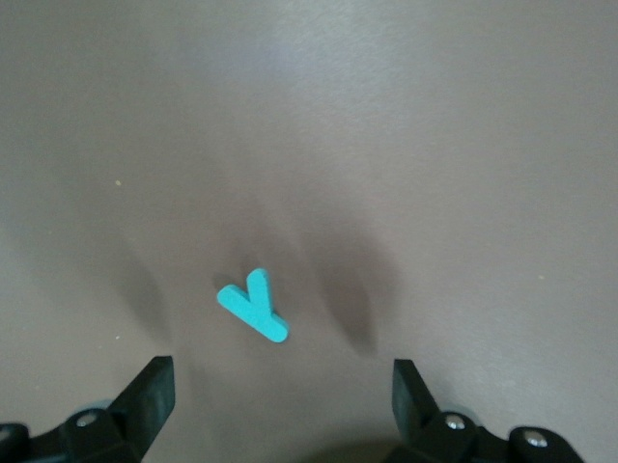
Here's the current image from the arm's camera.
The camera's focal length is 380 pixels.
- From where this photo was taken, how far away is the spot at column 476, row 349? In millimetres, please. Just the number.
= 167
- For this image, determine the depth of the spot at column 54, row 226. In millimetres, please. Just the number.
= 170
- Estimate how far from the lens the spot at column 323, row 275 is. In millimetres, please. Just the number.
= 167
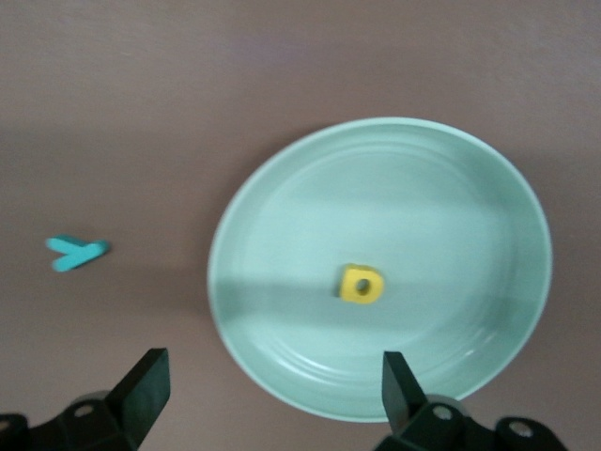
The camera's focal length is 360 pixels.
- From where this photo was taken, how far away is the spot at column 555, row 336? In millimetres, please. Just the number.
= 251
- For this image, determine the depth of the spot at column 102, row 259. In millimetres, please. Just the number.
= 236
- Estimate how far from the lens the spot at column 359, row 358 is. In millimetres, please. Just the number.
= 254
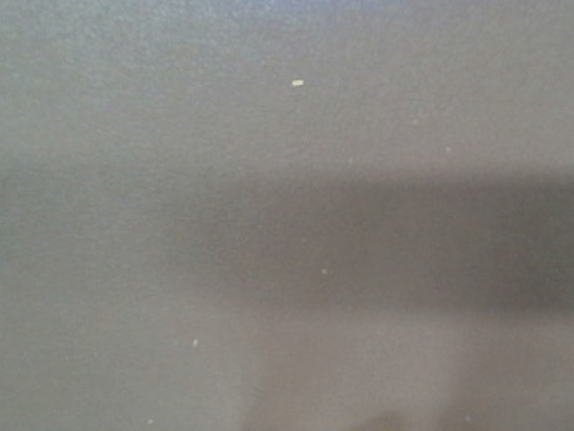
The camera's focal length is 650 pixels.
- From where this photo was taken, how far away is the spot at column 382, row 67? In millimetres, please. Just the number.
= 133
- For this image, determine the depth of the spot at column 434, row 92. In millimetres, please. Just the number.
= 132
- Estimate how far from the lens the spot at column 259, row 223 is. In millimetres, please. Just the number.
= 145
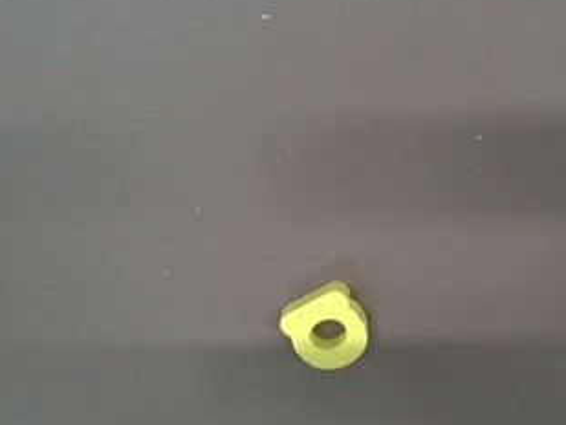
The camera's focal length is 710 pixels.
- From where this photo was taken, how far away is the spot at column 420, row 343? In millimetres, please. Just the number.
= 231
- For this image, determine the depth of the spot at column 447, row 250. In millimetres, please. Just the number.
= 220
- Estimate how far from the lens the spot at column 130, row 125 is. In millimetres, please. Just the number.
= 226
